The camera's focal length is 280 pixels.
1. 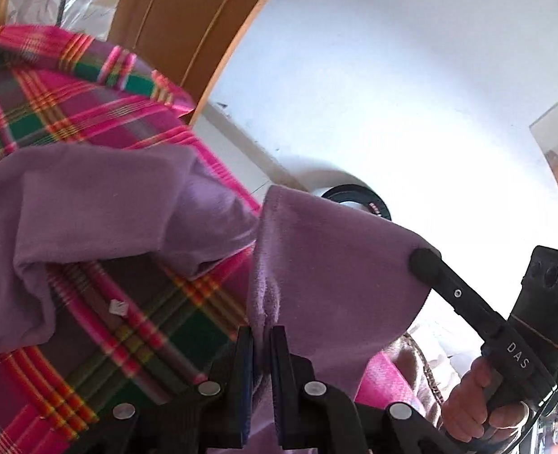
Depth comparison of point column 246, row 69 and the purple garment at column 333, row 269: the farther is point column 246, row 69.
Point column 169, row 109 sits 0.305 m from the camera.
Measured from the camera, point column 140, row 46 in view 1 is 1.123 m away.
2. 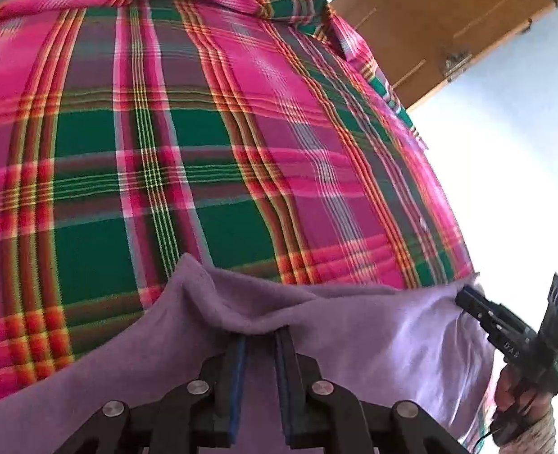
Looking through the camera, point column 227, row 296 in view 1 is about 0.218 m away.
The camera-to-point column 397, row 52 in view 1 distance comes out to 0.882 m.
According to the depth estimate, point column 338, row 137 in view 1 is 1.216 m from the camera.
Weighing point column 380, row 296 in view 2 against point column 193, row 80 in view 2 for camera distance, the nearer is point column 380, row 296 in view 2.
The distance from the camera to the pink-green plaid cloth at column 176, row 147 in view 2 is 0.155 m.
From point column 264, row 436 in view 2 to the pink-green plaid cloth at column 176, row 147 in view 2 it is 0.165 m.
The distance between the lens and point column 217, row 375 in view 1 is 0.078 m.
